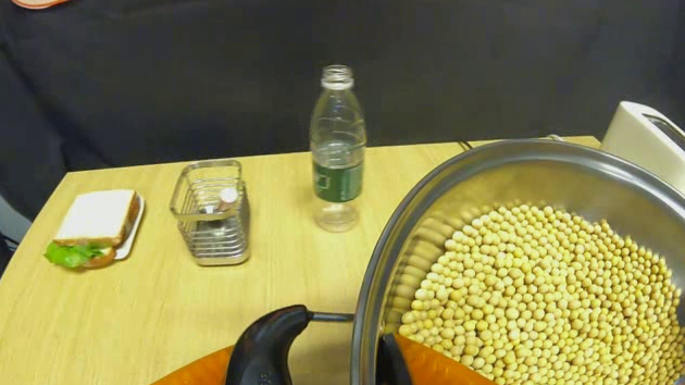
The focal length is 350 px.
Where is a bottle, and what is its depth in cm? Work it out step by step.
Location: (338, 120)
Edge pixels: (311, 148), (364, 148)
Size in pixels = 364 - 311 = 53 px
Real size ≈ 5.8 cm
Distance = focal length · real size / size in pixels = 350 · 5.8 / 53 = 38.3 cm
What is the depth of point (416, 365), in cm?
10.4
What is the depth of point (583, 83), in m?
0.589
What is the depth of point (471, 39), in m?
0.539
